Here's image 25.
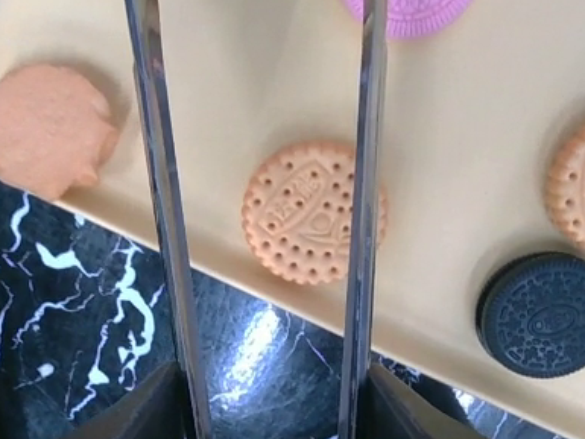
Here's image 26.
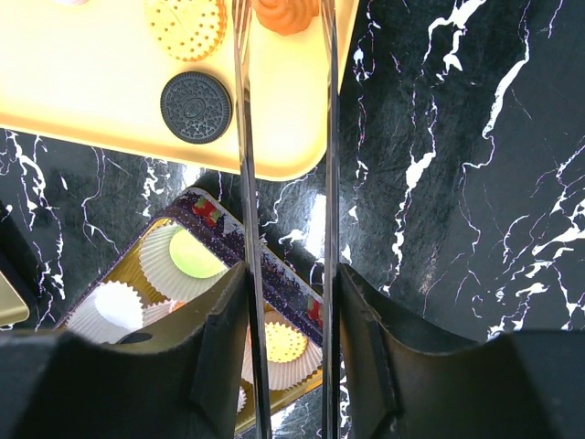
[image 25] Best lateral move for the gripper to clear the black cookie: left.
